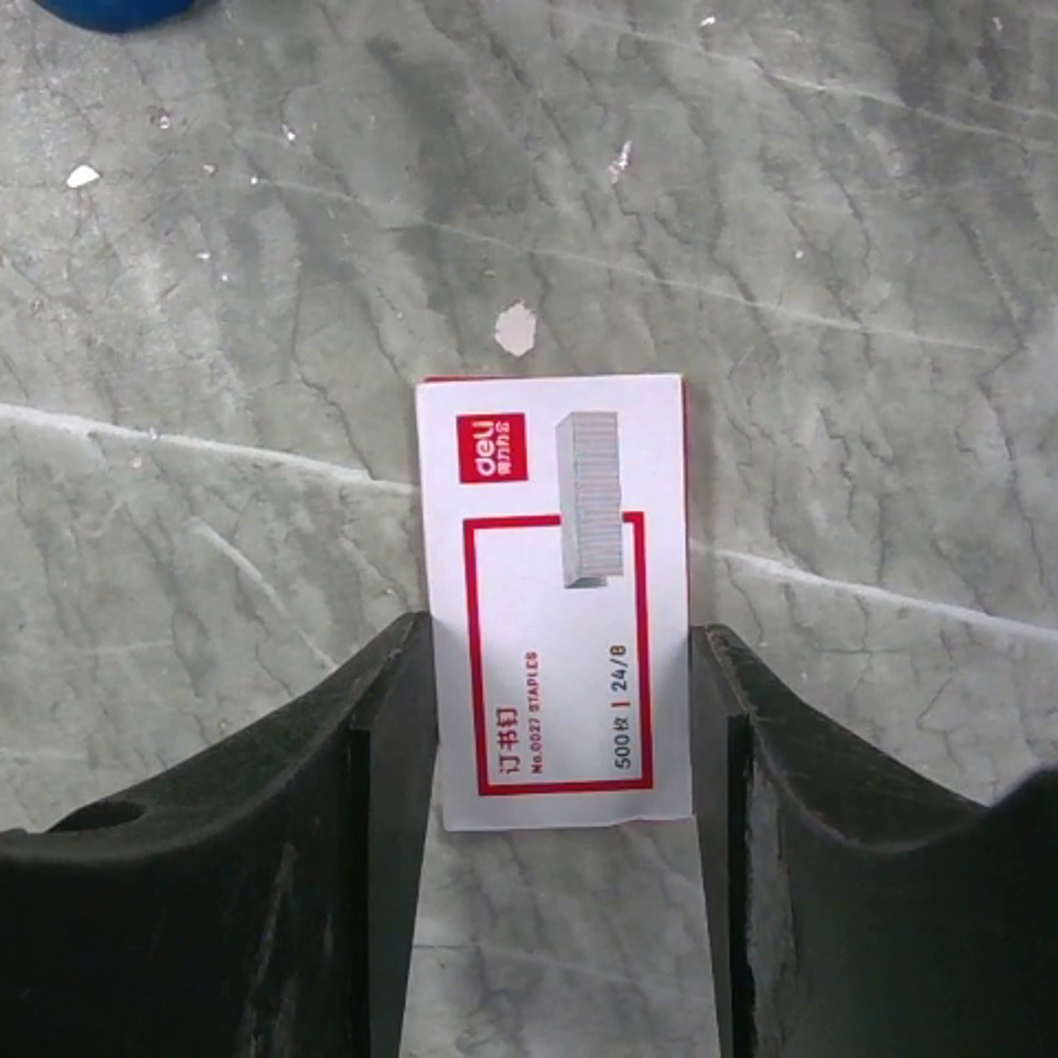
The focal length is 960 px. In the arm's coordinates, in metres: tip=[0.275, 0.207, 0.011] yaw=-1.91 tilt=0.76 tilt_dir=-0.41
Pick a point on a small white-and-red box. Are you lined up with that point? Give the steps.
Small white-and-red box: at (552, 594)
Where the gripper would land, going straight down: (569, 644)
Offset right in the picture ~ -0.003 m
Offset up in the picture ~ 0.009 m
Picture right, in the arm's axes = (cos(yaw), sin(yaw)) = (cos(-1.91), sin(-1.91)) = (-0.333, -0.943)
Picture up, in the arm's axes = (-sin(yaw), cos(yaw)) = (0.943, -0.333)
Move = offset right * picture right + offset up * picture up = -0.003 * (-0.333, -0.943) + 0.009 * (0.943, -0.333) = (0.009, 0.000) m
Target = tip + move = (0.275, 0.207) + (0.009, 0.000) = (0.284, 0.207) m
Distance to move = sqrt(0.009**2 + 0.000**2) = 0.009 m
Lined up (within 0.02 m)? 0.009 < 0.02, so yes
